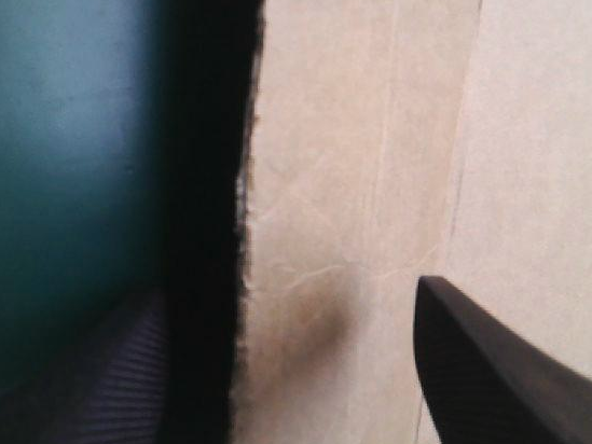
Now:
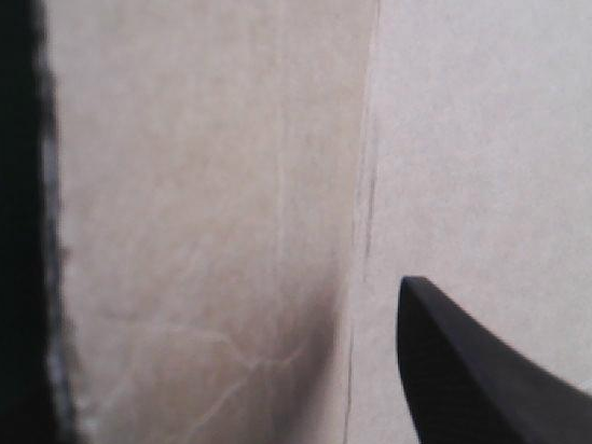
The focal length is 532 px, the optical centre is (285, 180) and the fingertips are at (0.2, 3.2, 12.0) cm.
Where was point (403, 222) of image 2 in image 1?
[481, 211]
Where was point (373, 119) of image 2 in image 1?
[466, 119]
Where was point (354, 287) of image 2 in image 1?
[440, 260]
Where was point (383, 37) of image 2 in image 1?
[479, 53]
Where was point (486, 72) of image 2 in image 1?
[551, 92]
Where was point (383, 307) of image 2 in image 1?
[461, 281]
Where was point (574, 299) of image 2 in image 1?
out of view
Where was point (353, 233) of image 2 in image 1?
[443, 212]
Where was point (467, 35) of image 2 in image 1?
[538, 60]
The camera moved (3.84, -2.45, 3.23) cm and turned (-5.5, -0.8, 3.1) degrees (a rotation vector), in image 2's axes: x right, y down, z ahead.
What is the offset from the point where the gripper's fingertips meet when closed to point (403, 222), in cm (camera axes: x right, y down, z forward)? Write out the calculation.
In image 1: (481, 211)
Lens distortion: small
With the camera's turn undone = (481, 211) rotated by (5.5, 0.8, -3.1) degrees = (489, 149)
Parallax in x = 489 − 403 = 86 px
Pixels from centre = 489 − 285 = 204 px
Depth = (focal length × move right − pixels from centre × move ahead) ÷ parallax = (532 × 3.84 − 204 × 3.23) ÷ 86 = (2042.88 − 658.92) ÷ 86 = 1383.96 ÷ 86 = 16.1 cm
Right of the camera = (x − centre x) × depth ÷ focal length = (403 − 285) × 16.1 ÷ 532 = 3.6 cm
Down from the camera = (y − centre y) × depth ÷ focal length = (222 − 180) × 16.1 ÷ 532 = 1.3 cm
From the fingertips = (right, down, depth) − fingertips = (3.6, 1.3, 16.1) − (0.2, 3.2, 12.0) = (3.4, -1.9, 4.1) cm
Would closing now pinch that exact spot? no
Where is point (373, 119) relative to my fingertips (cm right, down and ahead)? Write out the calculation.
In image 1: (466, 119)
Lens distortion: small
With the camera's turn undone = (466, 119) rotated by (5.5, 0.8, -3.1) degrees = (472, 56)
Parallax in x = 472 − 373 = 99 px
Pixels from centre = 472 − 285 = 187 px
Depth = (focal length × move right − pixels from centre × move ahead) ÷ parallax = (532 × 3.84 − 187 × 3.23) ÷ 99 = (2042.88 − 604.01) ÷ 99 = 1438.87 ÷ 99 = 14.5 cm
Right of the camera = (x − centre x) × depth ÷ focal length = (373 − 285) × 14.5 ÷ 532 = 2.4 cm
Down from the camera = (y − centre y) × depth ÷ focal length = (119 − 180) × 14.5 ÷ 532 = -1.7 cm
From the fingertips = (right, down, depth) − fingertips = (2.4, -1.7, 14.5) − (0.2, 3.2, 12.0) = (2.2, -4.9, 2.5) cm
Would closing now pinch that exact spot? no
